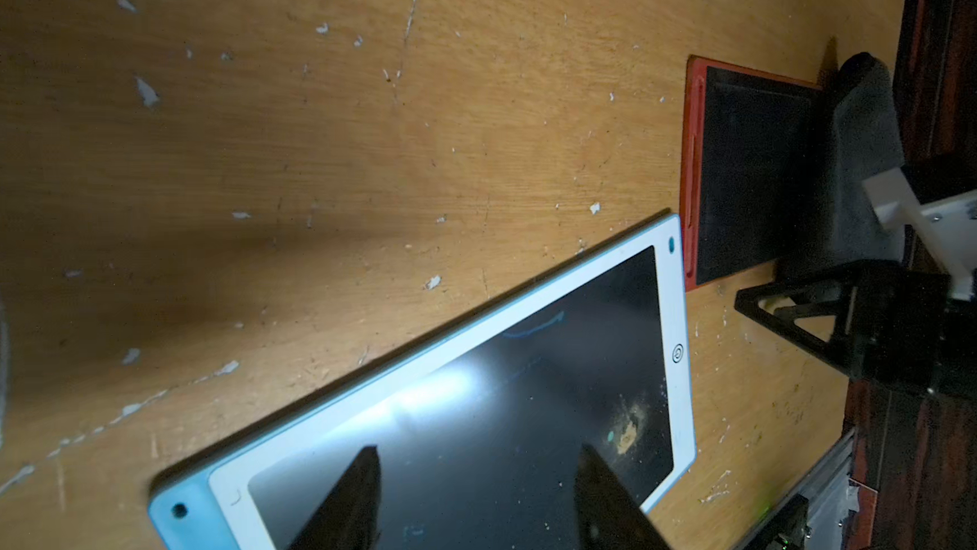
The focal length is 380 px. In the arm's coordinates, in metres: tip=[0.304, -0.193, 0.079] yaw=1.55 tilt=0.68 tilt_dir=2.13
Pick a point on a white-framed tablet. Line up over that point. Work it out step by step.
White-framed tablet: pixel (582, 344)
Spot straight below the gripper: (372, 366)
Error right in the picture: about 0.119 m
Error up in the picture: about -0.015 m, after correcting for the viewing angle (in raw pixels, the point is above the landing spot)
Picture right, in the arm's axes = (cos(yaw), sin(yaw)) = (cos(1.55), sin(1.55)) = (0.021, 1.000)
Picture up, in the arm's axes = (-sin(yaw), cos(yaw)) = (-1.000, 0.021)
Move = error right * picture right + error up * picture up = 0.119 * (0.021, 1.000) + (-0.015) * (-1.000, 0.021) = (0.017, 0.119) m
New position = tip + move = (0.304, -0.193) + (0.017, 0.119) = (0.321, -0.074) m
Length of the move = sqrt(0.017^2 + 0.119^2) = 0.120 m
Lined up to begin with (within 0.02 m)? 0.120 >= 0.02, so no
